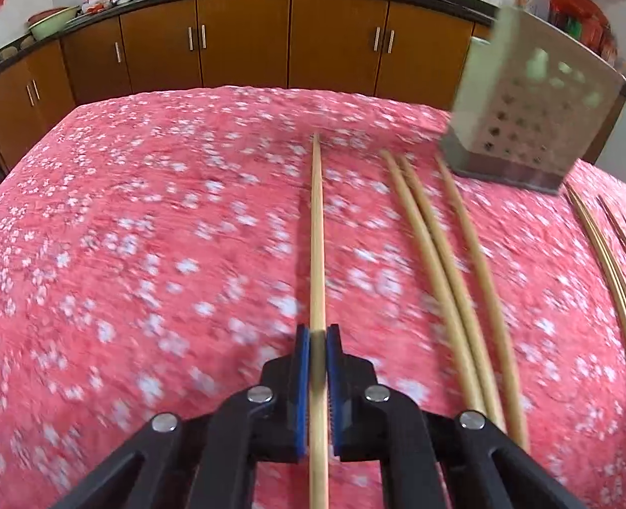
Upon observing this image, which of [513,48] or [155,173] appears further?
[155,173]

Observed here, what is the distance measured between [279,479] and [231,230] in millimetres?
124

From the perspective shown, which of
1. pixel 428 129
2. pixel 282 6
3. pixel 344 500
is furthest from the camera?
pixel 282 6

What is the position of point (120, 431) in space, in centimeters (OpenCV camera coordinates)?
(-7.9, 7.2, 9.2)

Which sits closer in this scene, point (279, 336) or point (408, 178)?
point (279, 336)

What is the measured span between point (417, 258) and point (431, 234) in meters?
0.02

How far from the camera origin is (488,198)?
0.20 metres

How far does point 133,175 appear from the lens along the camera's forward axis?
194 mm

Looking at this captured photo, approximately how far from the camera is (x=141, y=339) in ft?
0.39

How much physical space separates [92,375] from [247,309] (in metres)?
0.08

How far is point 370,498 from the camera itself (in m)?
0.09

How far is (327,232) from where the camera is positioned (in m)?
0.17

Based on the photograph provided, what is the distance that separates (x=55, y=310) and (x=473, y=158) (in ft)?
0.97

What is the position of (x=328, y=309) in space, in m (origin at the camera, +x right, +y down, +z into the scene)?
(0.007, 0.025, 0.137)

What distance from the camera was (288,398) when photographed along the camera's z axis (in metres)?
0.07

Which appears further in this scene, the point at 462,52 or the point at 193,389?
the point at 462,52

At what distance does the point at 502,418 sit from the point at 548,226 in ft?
0.55

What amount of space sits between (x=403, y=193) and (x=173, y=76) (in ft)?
4.42

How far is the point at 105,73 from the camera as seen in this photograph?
1013mm

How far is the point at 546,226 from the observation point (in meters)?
0.19

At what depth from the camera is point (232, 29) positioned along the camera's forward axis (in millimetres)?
951

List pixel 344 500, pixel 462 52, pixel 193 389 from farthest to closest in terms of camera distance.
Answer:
pixel 462 52 > pixel 193 389 > pixel 344 500

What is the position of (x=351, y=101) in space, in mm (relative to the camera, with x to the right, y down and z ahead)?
(39, -155, 283)
